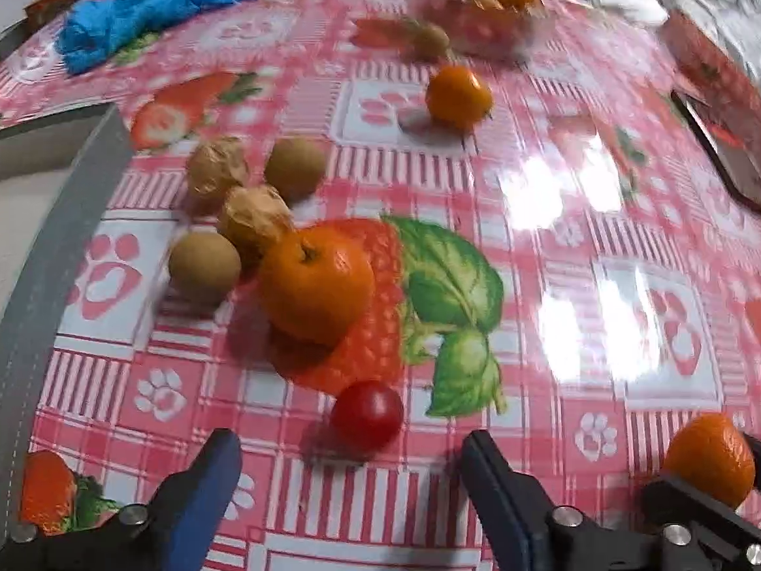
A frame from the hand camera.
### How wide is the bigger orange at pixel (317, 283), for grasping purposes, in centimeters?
Close to 3.5 centimeters.

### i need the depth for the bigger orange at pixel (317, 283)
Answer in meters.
It's about 0.115 meters away.

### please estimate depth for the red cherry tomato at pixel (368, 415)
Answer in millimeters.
It's roughly 110 millimeters from the lens.

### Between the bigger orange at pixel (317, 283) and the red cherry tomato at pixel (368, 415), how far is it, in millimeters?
I'd say 40 millimeters.

